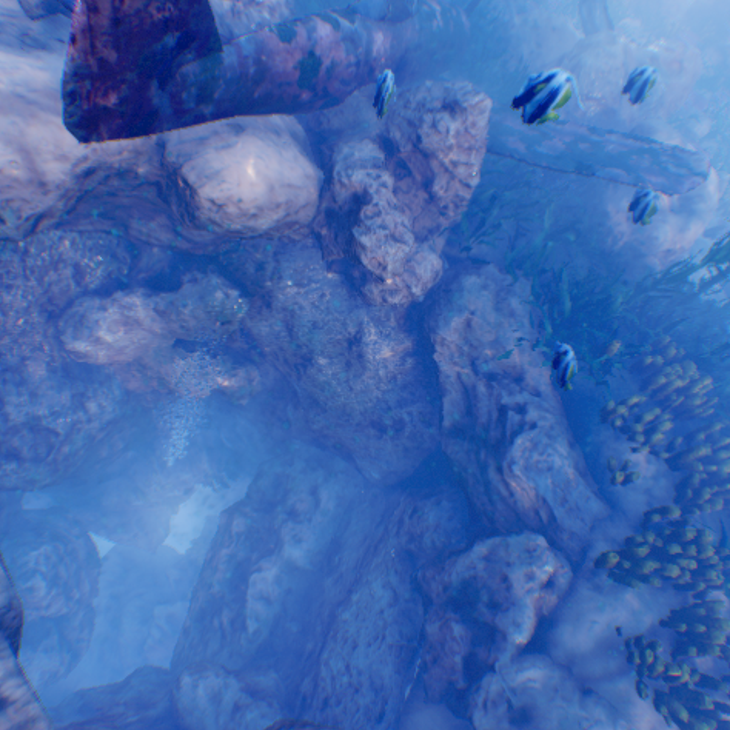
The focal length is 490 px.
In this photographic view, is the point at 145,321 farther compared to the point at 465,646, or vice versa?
the point at 145,321

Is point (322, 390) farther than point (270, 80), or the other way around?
point (322, 390)

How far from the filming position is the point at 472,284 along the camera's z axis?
9.01 m

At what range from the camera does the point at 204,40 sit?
5067mm

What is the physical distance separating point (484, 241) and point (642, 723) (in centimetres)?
798

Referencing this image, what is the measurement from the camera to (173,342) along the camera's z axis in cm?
934

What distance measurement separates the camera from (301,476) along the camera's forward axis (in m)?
12.3

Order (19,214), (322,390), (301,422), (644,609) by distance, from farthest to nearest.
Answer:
1. (301,422)
2. (322,390)
3. (644,609)
4. (19,214)

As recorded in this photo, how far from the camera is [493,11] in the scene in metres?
14.5

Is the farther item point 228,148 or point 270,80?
point 228,148

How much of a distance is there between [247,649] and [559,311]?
30.8ft

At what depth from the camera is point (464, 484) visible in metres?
8.59

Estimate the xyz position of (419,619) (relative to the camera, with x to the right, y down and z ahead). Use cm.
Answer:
(99, 453, 887)

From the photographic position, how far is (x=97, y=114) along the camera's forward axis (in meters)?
4.45

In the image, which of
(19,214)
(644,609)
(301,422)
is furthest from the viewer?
(301,422)

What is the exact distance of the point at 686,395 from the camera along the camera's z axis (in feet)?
28.9

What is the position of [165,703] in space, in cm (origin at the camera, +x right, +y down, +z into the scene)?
(-353, 599, 903)

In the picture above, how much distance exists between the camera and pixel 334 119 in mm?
8295

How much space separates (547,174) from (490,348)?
198 inches

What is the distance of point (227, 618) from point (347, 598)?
122 inches

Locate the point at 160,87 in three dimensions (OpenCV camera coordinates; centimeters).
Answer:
(-204, -279, 493)

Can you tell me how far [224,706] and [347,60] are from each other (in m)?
10.8

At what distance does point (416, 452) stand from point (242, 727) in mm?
5606
